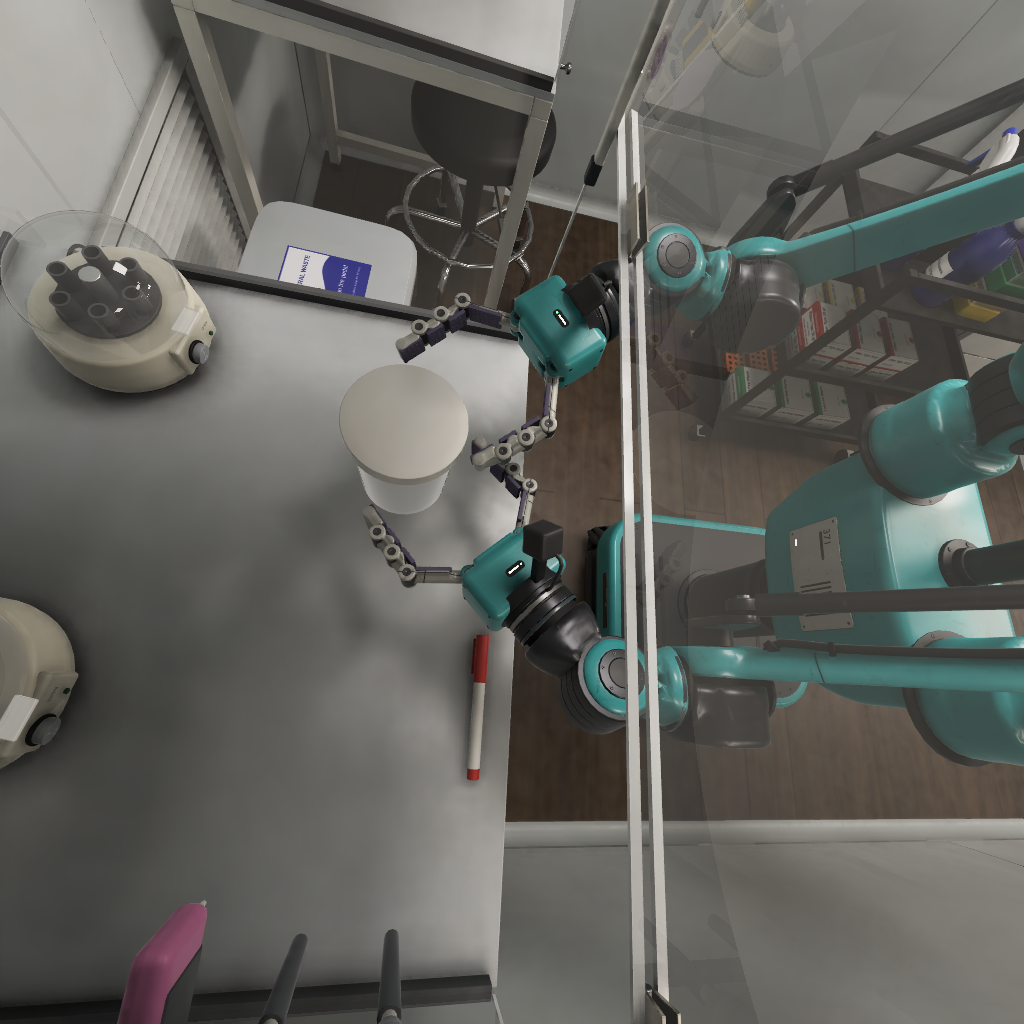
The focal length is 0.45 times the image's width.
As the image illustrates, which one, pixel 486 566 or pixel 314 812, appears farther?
pixel 314 812

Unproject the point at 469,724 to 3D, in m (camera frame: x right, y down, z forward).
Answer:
(-0.044, 0.218, 0.495)

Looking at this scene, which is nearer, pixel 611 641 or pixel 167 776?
pixel 611 641

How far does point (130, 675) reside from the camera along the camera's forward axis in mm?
444

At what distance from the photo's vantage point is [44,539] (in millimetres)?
459

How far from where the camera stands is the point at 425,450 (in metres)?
0.422

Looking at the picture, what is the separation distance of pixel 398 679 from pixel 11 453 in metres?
0.440

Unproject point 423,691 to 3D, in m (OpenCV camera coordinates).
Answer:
(-0.091, 0.184, 0.494)

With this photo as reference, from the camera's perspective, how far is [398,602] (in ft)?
1.685

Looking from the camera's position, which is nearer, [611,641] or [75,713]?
[611,641]

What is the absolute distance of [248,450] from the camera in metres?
0.525

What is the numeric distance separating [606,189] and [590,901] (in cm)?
215.8

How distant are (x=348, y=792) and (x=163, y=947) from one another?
20.7 cm

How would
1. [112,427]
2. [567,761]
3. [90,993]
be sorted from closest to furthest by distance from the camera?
[90,993], [112,427], [567,761]

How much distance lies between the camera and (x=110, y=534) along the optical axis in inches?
18.61

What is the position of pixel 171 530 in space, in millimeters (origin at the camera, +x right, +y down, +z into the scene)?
(-343, 19, 486)

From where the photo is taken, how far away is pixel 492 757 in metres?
0.490

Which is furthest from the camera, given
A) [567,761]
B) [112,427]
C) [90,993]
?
[567,761]

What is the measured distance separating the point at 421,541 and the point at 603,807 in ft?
3.617

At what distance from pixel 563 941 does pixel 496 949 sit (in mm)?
452

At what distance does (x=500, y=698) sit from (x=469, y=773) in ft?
0.248

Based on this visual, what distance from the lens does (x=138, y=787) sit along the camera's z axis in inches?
16.60

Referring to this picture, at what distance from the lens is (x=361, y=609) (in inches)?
19.82
